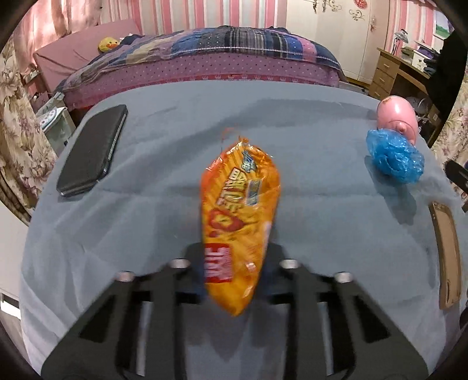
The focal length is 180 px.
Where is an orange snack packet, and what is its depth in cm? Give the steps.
Location: (241, 184)
Edge pixels: (201, 218), (269, 234)
Span in the image = sqrt((269 - 201)^2 + (234 - 218)^2) = 70 px
True span: about 4.2 cm
Depth = focal length * true span / span in the image = 180 * 4.2 / 70 = 10.8 cm
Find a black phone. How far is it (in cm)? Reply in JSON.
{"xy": [87, 165], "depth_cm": 15.0}
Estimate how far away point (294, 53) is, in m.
0.761
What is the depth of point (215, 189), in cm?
11.8
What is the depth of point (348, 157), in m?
0.172
